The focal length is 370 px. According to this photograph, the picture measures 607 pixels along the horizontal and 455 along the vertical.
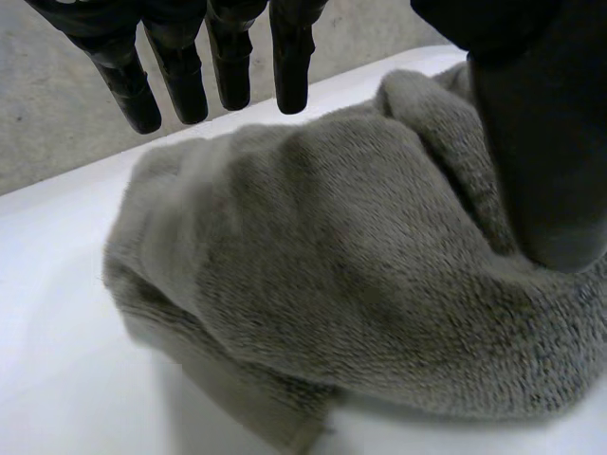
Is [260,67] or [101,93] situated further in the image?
[260,67]

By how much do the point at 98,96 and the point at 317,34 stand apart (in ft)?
1.491

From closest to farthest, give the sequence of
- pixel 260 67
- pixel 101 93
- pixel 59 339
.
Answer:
pixel 59 339, pixel 101 93, pixel 260 67

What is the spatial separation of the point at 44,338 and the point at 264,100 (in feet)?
2.125

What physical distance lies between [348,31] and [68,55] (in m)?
0.556

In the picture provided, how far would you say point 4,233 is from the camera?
40.8 centimetres

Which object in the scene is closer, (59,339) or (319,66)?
(59,339)

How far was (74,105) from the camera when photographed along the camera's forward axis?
616 mm

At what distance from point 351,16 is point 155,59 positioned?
437 mm

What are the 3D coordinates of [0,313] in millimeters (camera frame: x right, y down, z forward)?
(-224, 61, 272)

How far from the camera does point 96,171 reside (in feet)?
1.938

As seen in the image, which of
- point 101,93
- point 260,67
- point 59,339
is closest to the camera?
point 59,339

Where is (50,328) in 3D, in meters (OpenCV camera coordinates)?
(-0.169, 0.065, 0.246)

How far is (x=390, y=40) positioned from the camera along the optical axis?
0.890 m

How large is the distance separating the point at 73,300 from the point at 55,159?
47.5 centimetres

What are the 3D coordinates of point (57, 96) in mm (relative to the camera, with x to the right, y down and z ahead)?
(-402, -219, 600)

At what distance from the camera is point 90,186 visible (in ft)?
1.679

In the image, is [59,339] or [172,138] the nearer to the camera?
[59,339]

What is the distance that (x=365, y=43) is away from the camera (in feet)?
2.820

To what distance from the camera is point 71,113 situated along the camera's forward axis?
61.8cm

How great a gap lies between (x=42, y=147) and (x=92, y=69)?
15.4 centimetres

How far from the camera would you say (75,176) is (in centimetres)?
59.1

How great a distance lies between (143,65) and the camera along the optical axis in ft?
2.125
